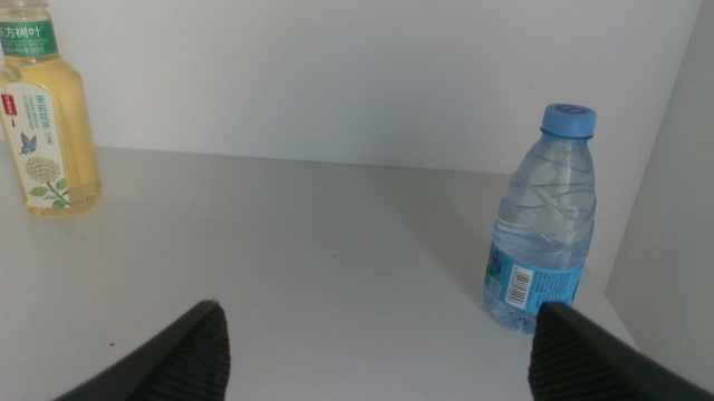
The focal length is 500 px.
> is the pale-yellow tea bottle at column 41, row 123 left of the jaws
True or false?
true
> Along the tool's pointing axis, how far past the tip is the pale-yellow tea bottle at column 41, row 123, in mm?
333 millimetres
